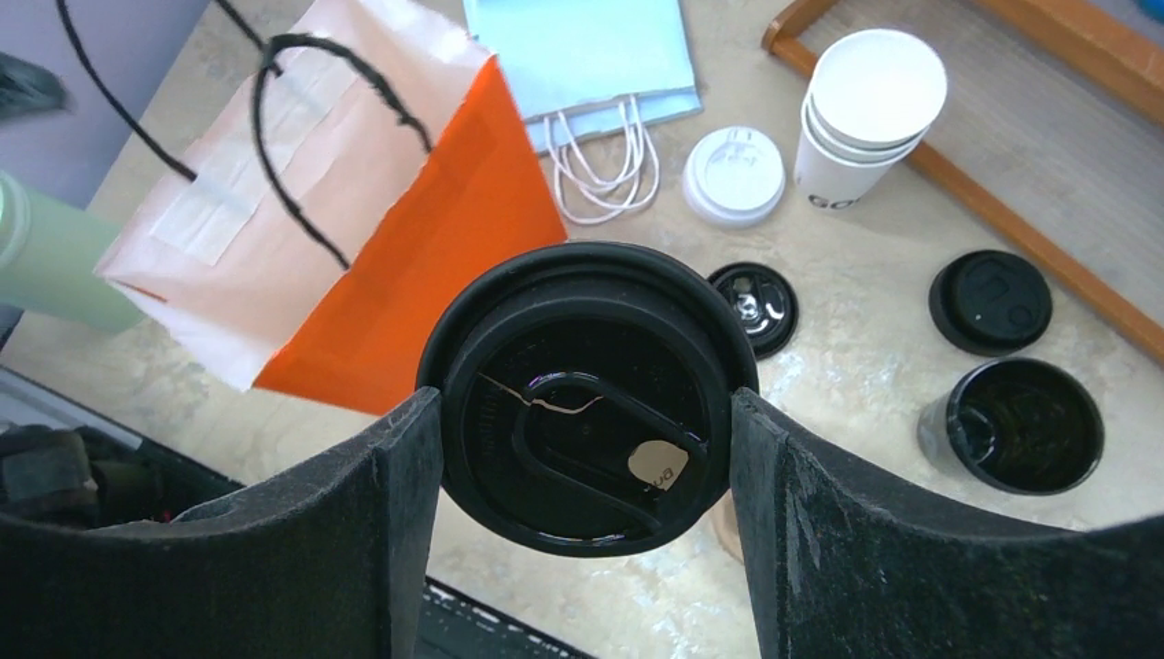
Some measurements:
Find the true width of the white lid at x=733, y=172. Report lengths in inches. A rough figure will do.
3 inches
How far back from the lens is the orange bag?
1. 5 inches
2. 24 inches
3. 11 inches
3
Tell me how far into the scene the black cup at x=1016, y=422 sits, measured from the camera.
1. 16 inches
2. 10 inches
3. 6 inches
1
